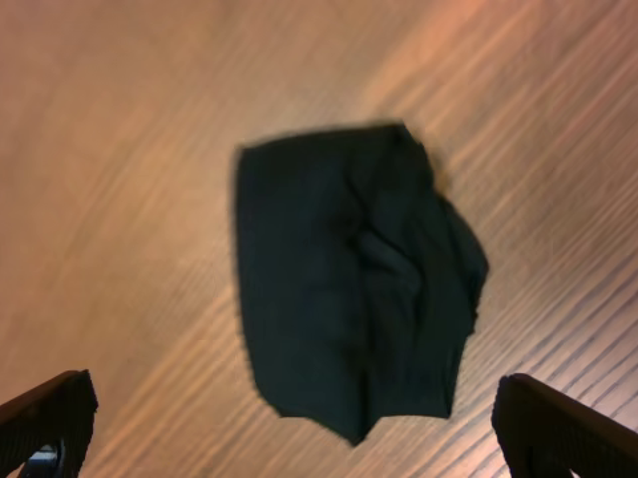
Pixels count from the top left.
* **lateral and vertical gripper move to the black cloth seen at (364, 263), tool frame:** Right: 1.7 in and down: 2.1 in
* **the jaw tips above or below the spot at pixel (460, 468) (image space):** Above
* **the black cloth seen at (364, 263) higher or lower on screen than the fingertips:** Higher
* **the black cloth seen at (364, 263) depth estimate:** 10.4 in
